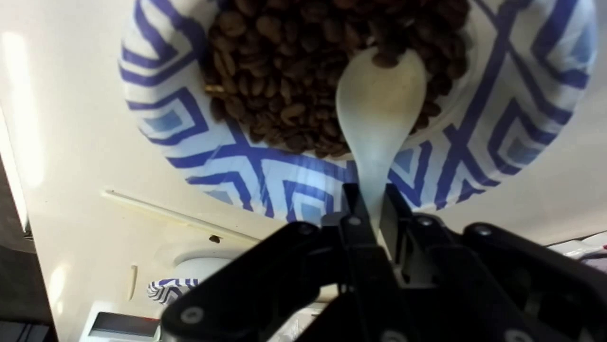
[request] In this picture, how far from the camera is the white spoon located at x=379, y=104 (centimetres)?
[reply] The camera is 14.9cm from the white spoon located at x=379, y=104.
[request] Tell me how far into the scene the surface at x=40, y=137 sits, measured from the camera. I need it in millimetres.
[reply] The camera is 205mm from the surface at x=40, y=137.
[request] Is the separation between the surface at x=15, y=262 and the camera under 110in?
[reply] no
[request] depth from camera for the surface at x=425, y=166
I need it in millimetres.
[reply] Around 171mm.
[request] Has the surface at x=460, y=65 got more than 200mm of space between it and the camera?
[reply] no
